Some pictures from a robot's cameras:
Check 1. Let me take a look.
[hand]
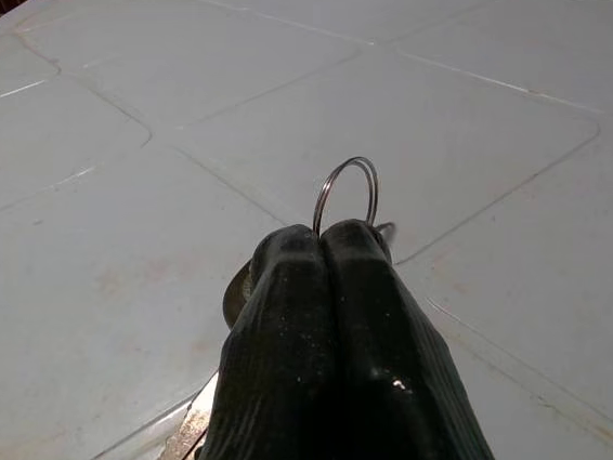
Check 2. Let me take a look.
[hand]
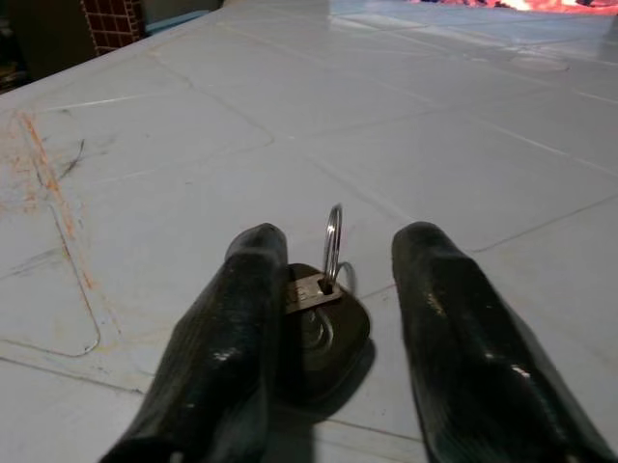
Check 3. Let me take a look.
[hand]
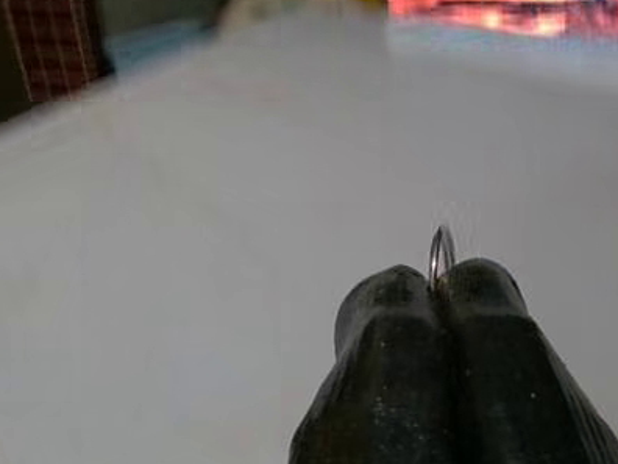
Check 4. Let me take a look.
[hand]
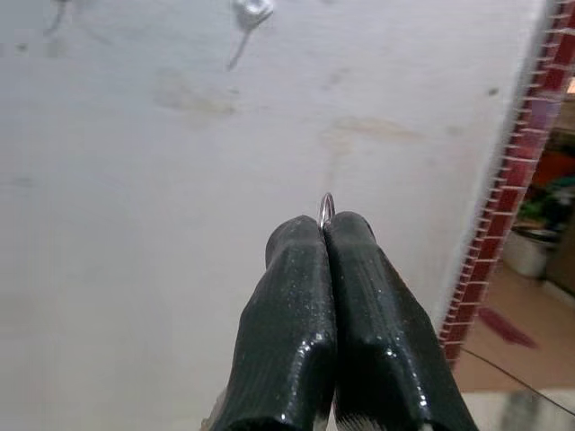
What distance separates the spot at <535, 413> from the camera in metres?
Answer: ~1.100 m.
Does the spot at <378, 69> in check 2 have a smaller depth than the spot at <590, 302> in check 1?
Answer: No.
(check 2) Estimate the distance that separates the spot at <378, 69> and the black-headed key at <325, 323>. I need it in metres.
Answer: ~0.290 m.
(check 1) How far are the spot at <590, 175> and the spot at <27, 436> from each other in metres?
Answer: ~0.167 m.
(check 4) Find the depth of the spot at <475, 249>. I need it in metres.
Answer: ~0.682 m.
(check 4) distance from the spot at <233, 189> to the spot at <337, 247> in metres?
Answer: ~0.497 m.
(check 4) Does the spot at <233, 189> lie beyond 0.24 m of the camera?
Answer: Yes.
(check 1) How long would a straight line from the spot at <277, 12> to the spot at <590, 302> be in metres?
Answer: ~0.237 m.
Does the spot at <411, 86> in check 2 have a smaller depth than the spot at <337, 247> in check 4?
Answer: No.
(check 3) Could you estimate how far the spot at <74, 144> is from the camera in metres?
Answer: ~0.357 m.
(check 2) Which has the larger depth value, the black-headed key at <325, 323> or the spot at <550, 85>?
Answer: The spot at <550, 85>.
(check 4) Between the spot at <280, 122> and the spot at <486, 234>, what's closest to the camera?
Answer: The spot at <280, 122>.
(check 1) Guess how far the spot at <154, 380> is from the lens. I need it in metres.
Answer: ~0.100 m.
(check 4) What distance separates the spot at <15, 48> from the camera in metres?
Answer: ~0.439 m.
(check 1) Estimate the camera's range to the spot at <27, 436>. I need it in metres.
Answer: ~0.095 m.
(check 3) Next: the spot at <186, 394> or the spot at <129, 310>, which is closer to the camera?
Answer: The spot at <186, 394>.
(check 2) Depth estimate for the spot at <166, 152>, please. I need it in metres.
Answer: ~0.196 m.
